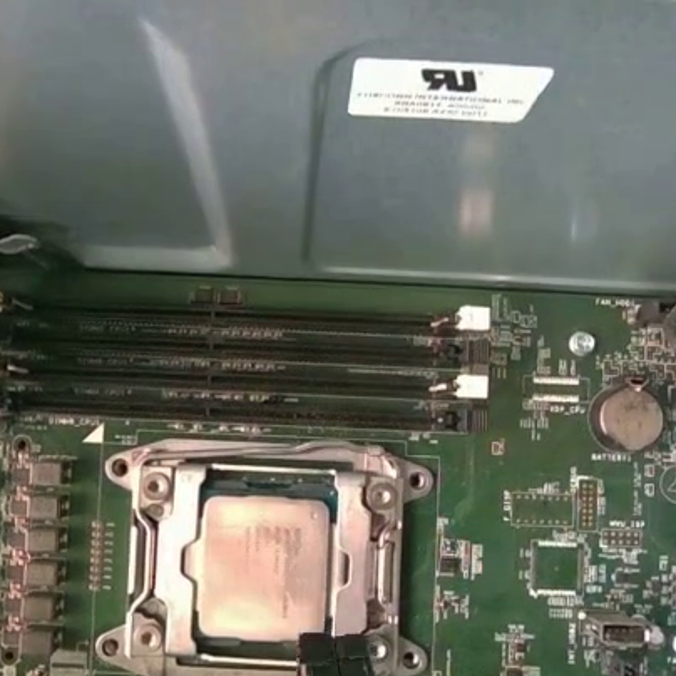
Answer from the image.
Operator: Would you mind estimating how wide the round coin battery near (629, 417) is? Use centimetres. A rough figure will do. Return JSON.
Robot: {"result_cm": 2}
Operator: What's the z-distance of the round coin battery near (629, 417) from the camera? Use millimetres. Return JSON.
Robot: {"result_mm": 207}
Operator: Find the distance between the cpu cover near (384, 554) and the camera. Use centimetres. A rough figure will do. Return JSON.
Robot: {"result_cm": 20}
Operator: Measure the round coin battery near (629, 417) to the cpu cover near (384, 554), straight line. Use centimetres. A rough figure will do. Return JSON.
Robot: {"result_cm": 9}
